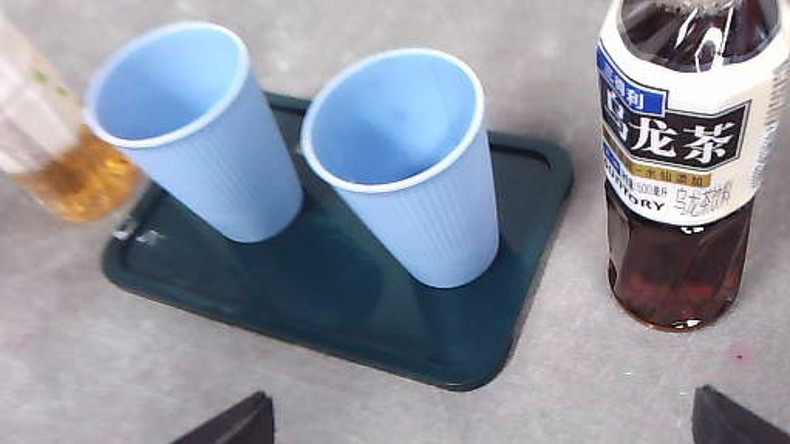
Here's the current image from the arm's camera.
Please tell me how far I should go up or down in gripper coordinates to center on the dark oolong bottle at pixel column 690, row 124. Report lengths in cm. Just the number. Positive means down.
-2.8

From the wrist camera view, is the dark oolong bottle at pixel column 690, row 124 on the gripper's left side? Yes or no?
No

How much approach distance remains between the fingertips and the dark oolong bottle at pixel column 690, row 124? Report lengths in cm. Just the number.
11.3

